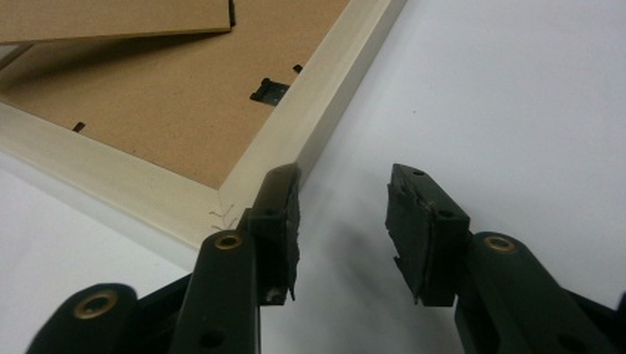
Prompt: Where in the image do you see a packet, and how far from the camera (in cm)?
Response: No packet in view.

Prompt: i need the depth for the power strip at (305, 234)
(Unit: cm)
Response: Not in the image.

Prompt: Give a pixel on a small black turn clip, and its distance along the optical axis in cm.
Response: (269, 90), 15.9 centimeters

